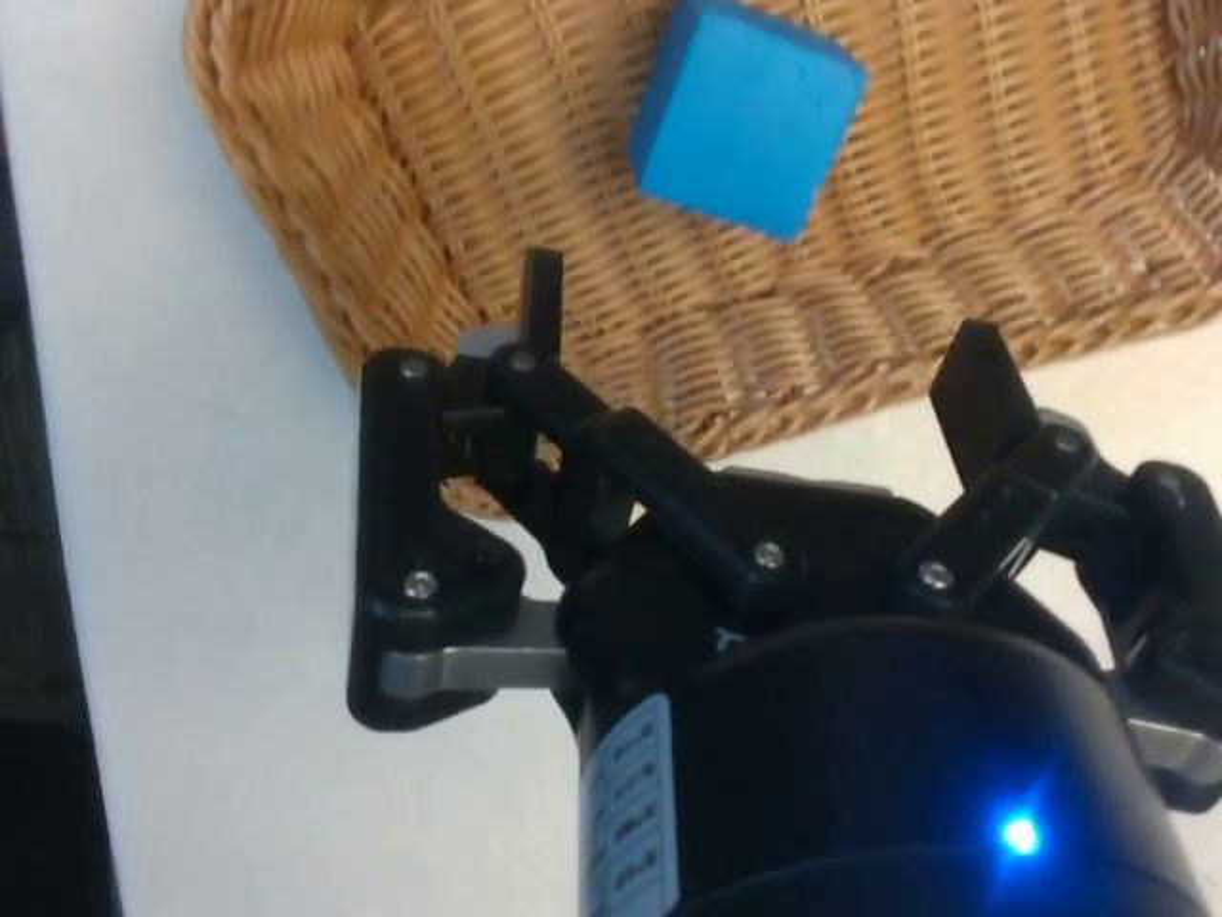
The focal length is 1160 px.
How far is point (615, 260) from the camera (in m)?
0.389
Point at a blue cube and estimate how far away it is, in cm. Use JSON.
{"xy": [753, 96], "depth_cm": 30.9}
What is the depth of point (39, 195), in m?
0.388
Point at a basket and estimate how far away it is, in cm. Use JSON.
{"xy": [1024, 182], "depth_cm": 38.1}
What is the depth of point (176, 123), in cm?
37.7
